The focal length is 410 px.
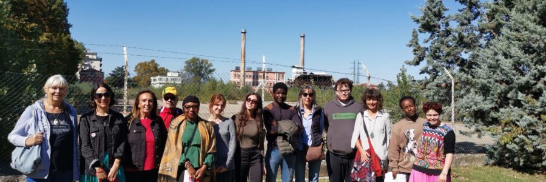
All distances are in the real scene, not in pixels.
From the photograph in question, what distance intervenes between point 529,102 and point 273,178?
20.2 feet

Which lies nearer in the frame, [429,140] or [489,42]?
[429,140]

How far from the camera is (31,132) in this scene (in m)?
3.66

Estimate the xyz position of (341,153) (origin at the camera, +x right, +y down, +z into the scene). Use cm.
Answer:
(82, 74, 488)

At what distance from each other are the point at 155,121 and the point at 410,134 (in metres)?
2.80

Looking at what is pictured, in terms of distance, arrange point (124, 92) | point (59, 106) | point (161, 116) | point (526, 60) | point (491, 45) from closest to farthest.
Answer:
point (59, 106)
point (161, 116)
point (124, 92)
point (526, 60)
point (491, 45)

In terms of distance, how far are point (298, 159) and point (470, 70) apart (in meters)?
7.04

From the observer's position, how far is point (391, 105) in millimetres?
9938

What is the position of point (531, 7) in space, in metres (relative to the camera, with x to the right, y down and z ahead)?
(5.31, -1.71, 8.35)

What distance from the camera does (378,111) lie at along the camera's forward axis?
4875mm

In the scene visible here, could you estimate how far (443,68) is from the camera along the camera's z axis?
33.2ft

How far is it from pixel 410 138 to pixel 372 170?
1.87 ft

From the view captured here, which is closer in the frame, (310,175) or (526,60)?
(310,175)

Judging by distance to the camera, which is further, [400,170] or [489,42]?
[489,42]

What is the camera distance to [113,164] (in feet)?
12.7

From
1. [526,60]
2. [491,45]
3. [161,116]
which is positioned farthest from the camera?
[491,45]

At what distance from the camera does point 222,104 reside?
448cm

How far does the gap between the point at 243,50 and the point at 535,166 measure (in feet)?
95.2

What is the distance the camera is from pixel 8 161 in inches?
271

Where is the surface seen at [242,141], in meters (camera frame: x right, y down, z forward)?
(-0.35, 0.57, 4.67)

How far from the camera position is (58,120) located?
12.3ft

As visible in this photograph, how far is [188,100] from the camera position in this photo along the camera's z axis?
4203 millimetres

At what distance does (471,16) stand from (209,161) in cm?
879
